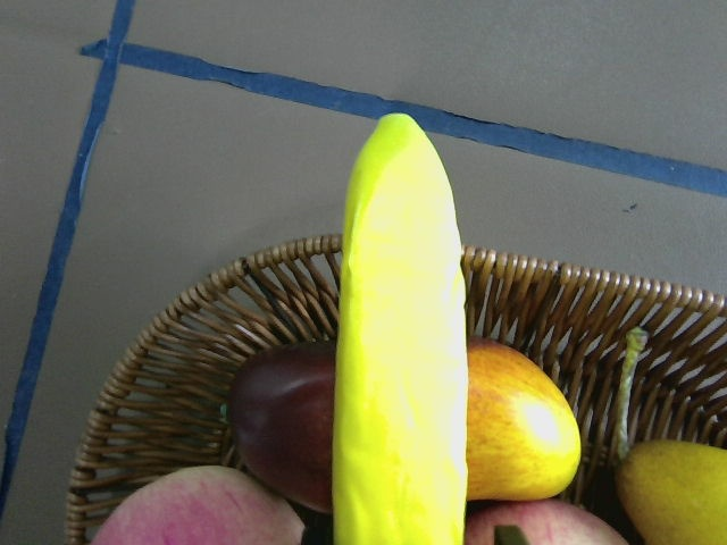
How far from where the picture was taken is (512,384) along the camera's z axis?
0.167m

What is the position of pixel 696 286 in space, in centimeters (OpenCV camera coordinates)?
(13.1, 0.6, 20.8)

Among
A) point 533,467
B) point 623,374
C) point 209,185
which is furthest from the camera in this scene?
point 209,185

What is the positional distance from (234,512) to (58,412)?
140 millimetres

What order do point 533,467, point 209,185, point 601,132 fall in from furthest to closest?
point 209,185
point 601,132
point 533,467

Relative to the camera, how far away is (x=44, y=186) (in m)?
0.257

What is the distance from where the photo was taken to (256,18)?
0.240 m

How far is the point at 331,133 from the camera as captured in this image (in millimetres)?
233

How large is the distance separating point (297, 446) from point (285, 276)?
0.204 feet

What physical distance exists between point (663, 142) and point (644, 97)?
0.79 inches

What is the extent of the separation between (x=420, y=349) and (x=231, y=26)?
0.609 feet

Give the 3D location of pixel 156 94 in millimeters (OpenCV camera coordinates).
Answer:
(-98, -83, 247)

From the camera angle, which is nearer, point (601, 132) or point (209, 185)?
point (601, 132)

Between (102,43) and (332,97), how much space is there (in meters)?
0.118

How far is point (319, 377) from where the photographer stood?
0.551 ft

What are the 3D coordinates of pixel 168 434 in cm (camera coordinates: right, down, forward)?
(-8.1, 6.8, 21.8)

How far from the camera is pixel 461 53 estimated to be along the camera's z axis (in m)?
0.224

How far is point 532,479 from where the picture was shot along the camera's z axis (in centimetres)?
16.4

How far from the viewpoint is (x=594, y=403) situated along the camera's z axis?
205 mm

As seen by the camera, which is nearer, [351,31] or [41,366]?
[351,31]

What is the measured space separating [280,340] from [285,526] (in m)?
0.074

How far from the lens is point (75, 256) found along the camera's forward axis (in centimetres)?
25.3
